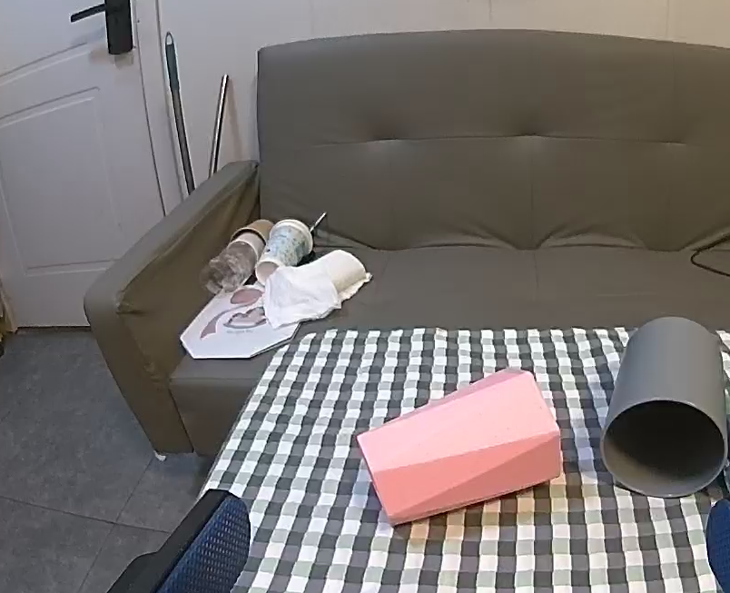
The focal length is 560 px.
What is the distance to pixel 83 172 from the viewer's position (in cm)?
143.6

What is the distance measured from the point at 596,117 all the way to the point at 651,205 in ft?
0.704

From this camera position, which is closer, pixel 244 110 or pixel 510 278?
pixel 510 278

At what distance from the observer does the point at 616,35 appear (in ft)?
3.198

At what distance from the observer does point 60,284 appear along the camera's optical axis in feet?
5.341

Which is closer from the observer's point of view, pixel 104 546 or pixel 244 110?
pixel 104 546

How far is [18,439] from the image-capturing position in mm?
1235

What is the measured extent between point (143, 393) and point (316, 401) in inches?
23.40

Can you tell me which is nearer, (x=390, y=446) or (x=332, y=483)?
(x=390, y=446)

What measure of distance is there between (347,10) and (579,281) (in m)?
0.768

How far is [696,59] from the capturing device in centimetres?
92.4

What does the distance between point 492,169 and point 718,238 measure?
0.508 meters

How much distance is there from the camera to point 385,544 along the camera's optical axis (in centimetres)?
27.1

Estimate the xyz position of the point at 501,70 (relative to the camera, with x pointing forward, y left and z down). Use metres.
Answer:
(1.026, -0.254, -0.454)

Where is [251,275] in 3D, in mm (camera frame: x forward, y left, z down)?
(1076, 223, -42)

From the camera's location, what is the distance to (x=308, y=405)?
38.8 centimetres

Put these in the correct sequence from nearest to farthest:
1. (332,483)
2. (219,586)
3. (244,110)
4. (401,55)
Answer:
(219,586), (332,483), (401,55), (244,110)

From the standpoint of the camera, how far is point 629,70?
0.966 metres

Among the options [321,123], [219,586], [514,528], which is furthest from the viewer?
[321,123]

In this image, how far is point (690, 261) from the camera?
0.972 metres

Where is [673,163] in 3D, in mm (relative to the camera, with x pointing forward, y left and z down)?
(992, -613, -284)

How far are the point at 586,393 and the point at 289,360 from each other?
22.8 centimetres

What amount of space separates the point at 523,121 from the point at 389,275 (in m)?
0.407
